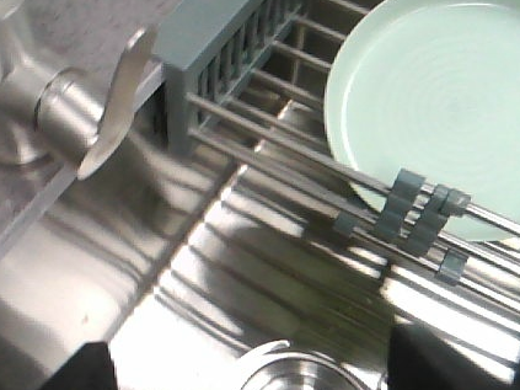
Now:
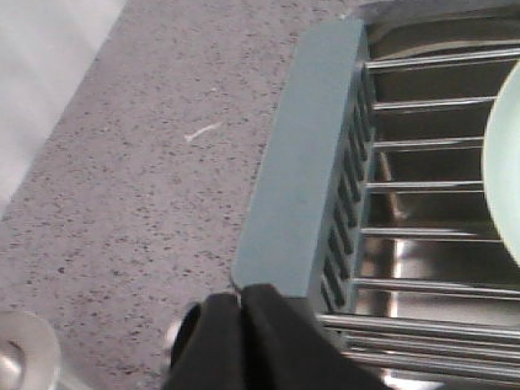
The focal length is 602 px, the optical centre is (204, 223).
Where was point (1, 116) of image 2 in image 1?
out of view
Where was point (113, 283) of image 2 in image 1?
[63, 12]
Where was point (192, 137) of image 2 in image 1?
out of view
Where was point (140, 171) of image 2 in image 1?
out of view
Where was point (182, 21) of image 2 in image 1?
out of view
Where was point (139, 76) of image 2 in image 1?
out of view
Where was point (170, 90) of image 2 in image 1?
out of view
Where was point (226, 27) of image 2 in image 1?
out of view
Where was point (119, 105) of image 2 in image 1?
out of view
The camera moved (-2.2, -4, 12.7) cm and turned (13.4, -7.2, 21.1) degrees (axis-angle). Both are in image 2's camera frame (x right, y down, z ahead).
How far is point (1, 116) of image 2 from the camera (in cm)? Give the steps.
In image 1: out of view, so can't triangulate
Depth by eye: about 38.0 cm
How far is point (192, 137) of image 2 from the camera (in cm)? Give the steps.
In image 1: out of view, so can't triangulate
Depth by eye: about 36.2 cm
